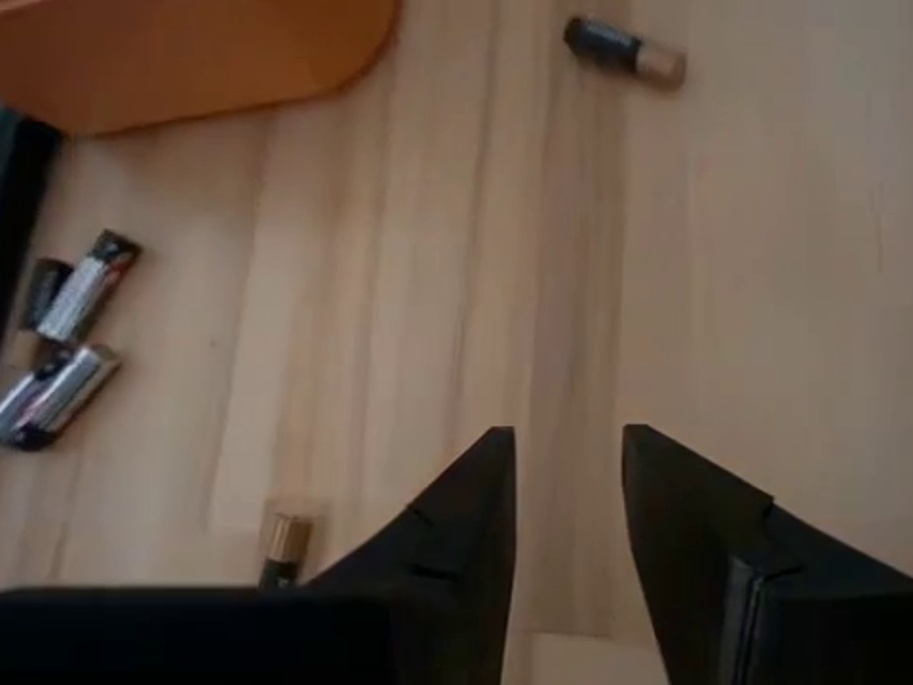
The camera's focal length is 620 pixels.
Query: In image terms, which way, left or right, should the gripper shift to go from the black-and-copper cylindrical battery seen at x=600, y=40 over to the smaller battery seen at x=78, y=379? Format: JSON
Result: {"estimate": "left"}
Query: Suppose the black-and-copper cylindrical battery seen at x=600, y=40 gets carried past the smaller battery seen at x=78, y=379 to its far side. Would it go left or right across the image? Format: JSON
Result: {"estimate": "left"}
